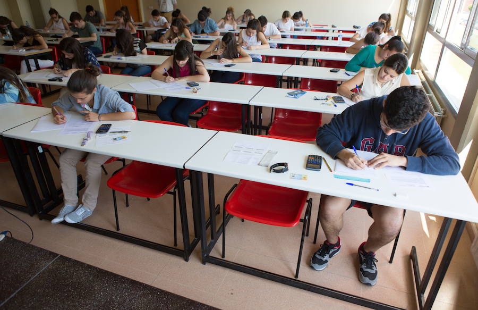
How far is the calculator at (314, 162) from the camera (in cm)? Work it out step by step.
Edge pixels: (305, 162), (322, 162)
Actual size ≈ 8.8 cm
Apparent size = 322 − 305 = 17 px
Focal length ≈ 310 px
Distance from the camera = focal length × actual size / apparent size = 310 × 8.8 / 17 = 160.5 cm
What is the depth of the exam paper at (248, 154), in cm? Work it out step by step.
Edge pixels: (228, 151), (265, 153)
Actual size ≈ 21.9 cm
Apparent size = √((265 − 228)² + (153 − 151)²) = 37 px
Distance from the camera = focal length × actual size / apparent size = 310 × 21.9 / 37 = 183.5 cm
